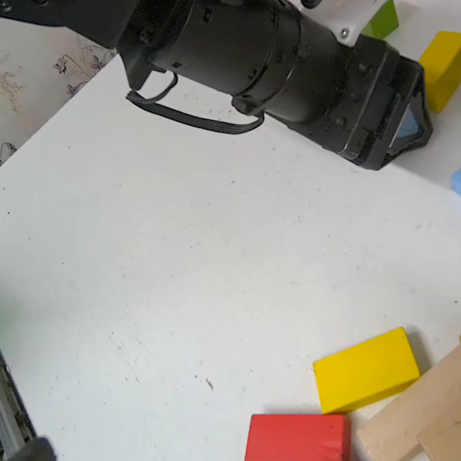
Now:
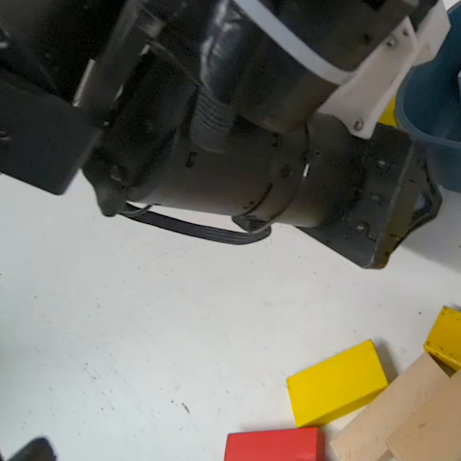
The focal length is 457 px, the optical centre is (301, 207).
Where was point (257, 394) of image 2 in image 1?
[283, 375]
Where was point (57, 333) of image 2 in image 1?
[83, 301]
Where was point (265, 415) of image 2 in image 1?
[290, 398]
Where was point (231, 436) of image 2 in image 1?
[255, 417]
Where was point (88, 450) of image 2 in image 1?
[112, 419]
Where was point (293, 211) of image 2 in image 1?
moved
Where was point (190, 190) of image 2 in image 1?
moved
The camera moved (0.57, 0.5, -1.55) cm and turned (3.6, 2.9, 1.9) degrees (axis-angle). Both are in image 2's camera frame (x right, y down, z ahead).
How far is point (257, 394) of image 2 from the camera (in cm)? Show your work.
Match in image 1: (283, 375)
Lens distortion: small, but non-square pixels can throw off triangulation
Depth: about 31.1 cm
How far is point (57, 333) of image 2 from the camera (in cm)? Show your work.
Match in image 1: (83, 301)
Lens distortion: small, but non-square pixels can throw off triangulation
Depth: about 41.4 cm
